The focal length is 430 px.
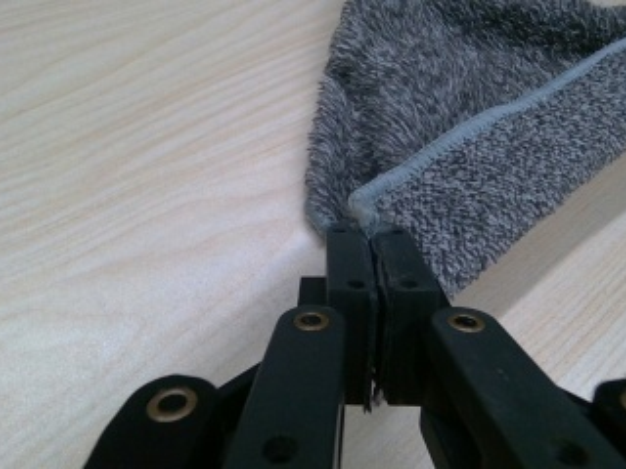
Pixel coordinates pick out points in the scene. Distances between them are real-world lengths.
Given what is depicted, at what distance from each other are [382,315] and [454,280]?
0.108ft

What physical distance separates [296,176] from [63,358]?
0.10 meters

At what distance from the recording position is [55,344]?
12.3 centimetres

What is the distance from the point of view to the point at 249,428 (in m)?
0.05

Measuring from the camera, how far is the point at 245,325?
13.0 cm

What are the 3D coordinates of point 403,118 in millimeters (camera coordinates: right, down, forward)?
(38, -48, 174)

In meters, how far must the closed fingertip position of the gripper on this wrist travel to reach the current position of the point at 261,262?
0.04

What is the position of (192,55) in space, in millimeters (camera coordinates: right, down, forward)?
(-57, -84, 202)

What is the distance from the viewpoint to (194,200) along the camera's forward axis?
6.09 inches

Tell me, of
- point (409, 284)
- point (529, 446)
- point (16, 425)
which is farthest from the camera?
point (16, 425)

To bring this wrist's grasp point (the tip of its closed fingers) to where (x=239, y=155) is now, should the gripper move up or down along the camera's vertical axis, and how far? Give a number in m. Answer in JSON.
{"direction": "up", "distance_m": 0.039}

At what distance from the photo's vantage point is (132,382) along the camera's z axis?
0.12 meters

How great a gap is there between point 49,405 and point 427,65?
19.2cm

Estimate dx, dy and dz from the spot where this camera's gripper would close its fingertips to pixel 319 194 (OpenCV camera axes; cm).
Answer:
(-1.1, -2.2, 3.8)

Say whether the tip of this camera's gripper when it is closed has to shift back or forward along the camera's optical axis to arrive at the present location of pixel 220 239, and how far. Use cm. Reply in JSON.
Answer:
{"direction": "forward", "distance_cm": 3.3}

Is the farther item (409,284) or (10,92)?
(10,92)

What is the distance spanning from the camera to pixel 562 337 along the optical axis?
13.2 centimetres

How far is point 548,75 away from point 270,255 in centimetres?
16.4

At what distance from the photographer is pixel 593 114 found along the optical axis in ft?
0.44

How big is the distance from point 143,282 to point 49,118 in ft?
0.29

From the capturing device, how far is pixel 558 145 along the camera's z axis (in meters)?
0.13

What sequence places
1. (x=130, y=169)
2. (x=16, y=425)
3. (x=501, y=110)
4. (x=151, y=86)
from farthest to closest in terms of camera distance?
(x=151, y=86) → (x=130, y=169) → (x=501, y=110) → (x=16, y=425)

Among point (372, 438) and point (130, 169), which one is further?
point (130, 169)

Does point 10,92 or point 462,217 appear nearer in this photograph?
point 462,217

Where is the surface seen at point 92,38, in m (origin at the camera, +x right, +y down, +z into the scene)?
(-0.104, -0.093, 0.204)

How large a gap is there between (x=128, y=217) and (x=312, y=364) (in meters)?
0.11

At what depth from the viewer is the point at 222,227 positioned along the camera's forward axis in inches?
5.85
